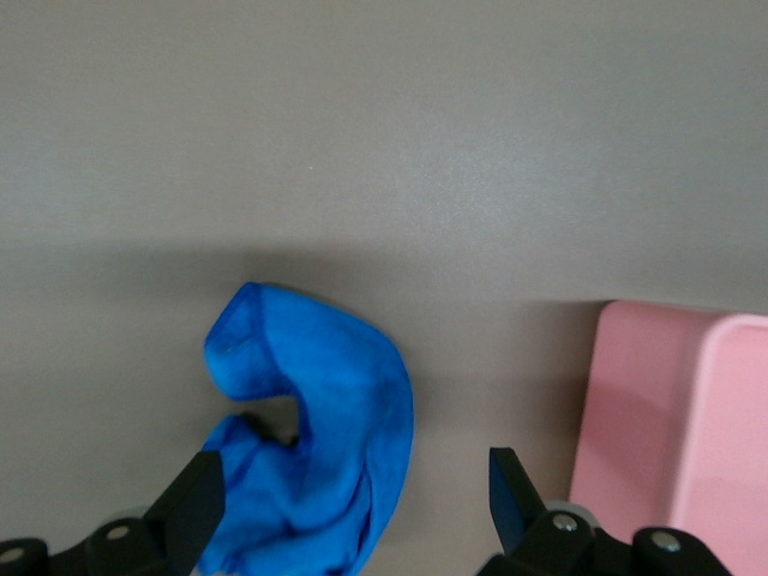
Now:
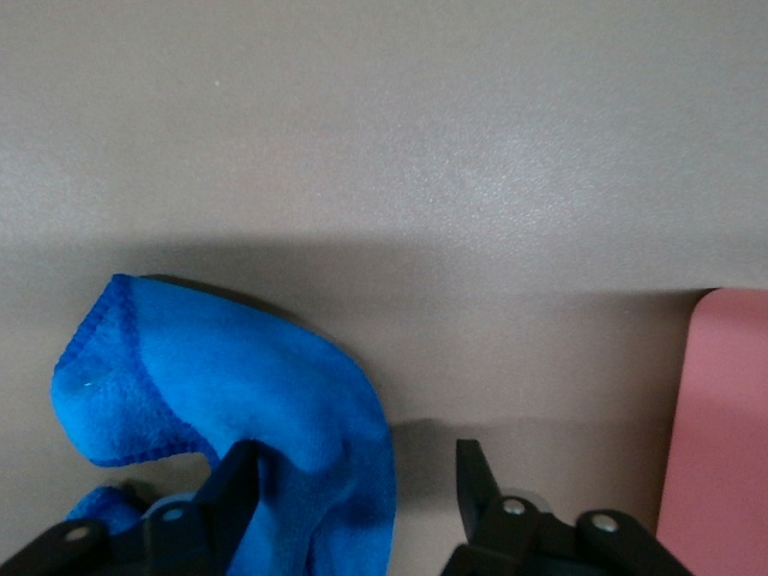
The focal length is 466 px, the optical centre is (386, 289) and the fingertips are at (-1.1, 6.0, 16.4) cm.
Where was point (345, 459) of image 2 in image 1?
[385, 395]
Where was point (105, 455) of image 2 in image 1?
[237, 393]
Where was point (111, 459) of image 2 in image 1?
[240, 395]
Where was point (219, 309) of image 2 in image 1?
[311, 306]
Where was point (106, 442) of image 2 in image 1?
[239, 385]
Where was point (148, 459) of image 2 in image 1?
[261, 397]
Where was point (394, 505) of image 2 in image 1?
[412, 430]
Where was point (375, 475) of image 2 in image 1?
[401, 411]
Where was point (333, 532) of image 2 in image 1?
[375, 443]
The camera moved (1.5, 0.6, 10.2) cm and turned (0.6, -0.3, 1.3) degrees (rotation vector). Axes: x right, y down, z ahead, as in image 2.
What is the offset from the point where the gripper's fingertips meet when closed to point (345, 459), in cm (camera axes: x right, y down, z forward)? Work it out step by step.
Match in image 1: (385, 395)
Lens distortion: small
Without the rotation = (385, 395) rotated by (-0.6, 0.3, -1.3) degrees = (390, 400)
Parallax in y = 400 - 459 = -59 px
Pixels from centre = 400 - 289 = 111 px
Depth = (focal length · move down - pixels from centre · move ahead) / parallax = (466 · 0.6 - 111 · 10.2) / (-59) = (279.6 - 1132.2) / (-59) = -852.6 / (-59) = 14.5 cm
Right of the camera = (x - centre x) · depth / focal length = (345 - 386) · 14.5 / 466 = -1.3 cm
Down from the camera = (y - centre y) · depth / focal length = (459 - 289) · 14.5 / 466 = 5.3 cm
From the fingertips = (right, down, depth) - fingertips = (-1.3, 5.3, 14.5) - (-1.1, 6.0, 16.4) = (-0.2, -0.7, -1.9) cm
Between the fingers? yes
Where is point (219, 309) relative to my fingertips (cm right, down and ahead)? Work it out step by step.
Match in image 1: (311, 306)
Lens distortion: small
Without the rotation = (311, 306) rotated by (-0.6, 0.3, -1.3) degrees = (314, 313)
Parallax in x = 314 - 219 = 95 px
Pixels from centre = 314 - 386 = -72 px
Depth = (focal length · move right - pixels from centre · move ahead) / parallax = (466 · 1.5 - (-72) · 10.2) / 95 = (699 - (-734.4)) / 95 = 1433.4 / 95 = 15.1 cm
Right of the camera = (x - centre x) · depth / focal length = (219 - 386) · 15.1 / 466 = -5.4 cm
Down from the camera = (y - centre y) · depth / focal length = (309 - 289) · 15.1 / 466 = 0.6 cm
From the fingertips = (right, down, depth) - fingertips = (-5.4, 0.6, 15.1) - (-1.1, 6.0, 16.4) = (-4.3, -5.4, -1.3) cm
Between the fingers? no
